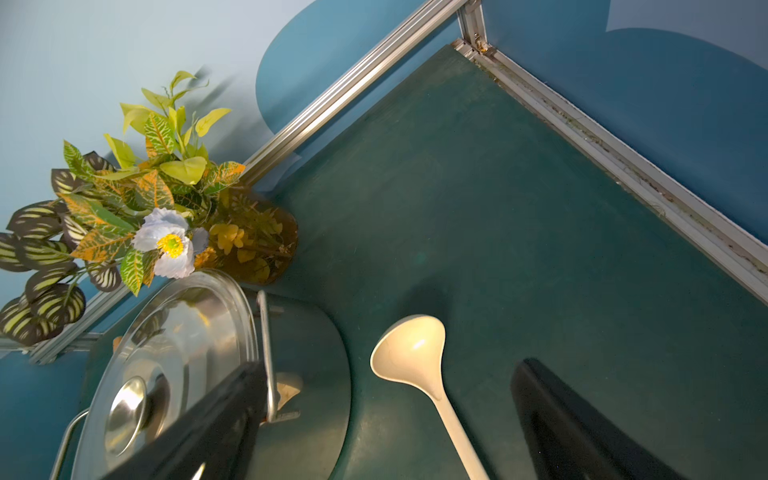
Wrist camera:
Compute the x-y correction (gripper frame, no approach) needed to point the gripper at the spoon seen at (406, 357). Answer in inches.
Right 1.0 in, then down 7.0 in
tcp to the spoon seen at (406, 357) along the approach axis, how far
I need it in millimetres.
157 mm
